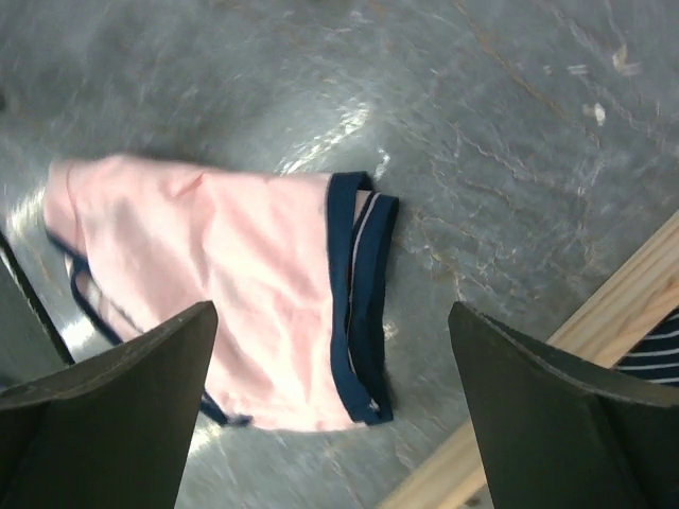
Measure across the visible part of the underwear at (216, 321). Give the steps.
True size ≈ 14.8 cm
Opposite edges: (210, 416), (228, 172)
Apparent size = √((228 − 210)² + (416 − 172)²) = 245 px
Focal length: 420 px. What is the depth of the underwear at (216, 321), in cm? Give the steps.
Depth = focal length × true size ÷ apparent size = 420 × 14.8 ÷ 245 = 25.4 cm
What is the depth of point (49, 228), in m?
0.260
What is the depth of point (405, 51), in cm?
21.4
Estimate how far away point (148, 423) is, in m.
0.096
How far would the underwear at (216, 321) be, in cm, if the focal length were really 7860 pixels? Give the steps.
Depth = focal length × true size ÷ apparent size = 7860 × 14.8 ÷ 245 = 474.8 cm
